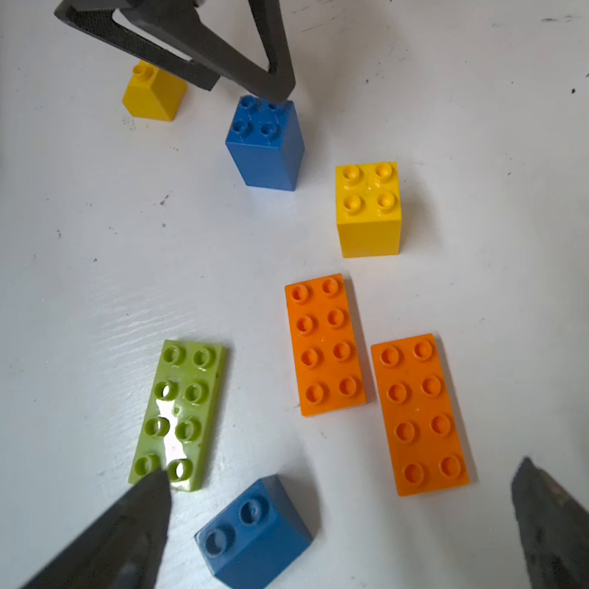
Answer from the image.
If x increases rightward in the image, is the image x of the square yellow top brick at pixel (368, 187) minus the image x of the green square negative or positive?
Positive.
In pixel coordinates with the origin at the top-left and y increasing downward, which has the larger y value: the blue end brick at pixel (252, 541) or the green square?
The blue end brick.
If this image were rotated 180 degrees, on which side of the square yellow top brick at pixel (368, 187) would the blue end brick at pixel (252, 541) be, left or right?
Right.
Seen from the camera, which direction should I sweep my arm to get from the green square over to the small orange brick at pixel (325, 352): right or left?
Right.
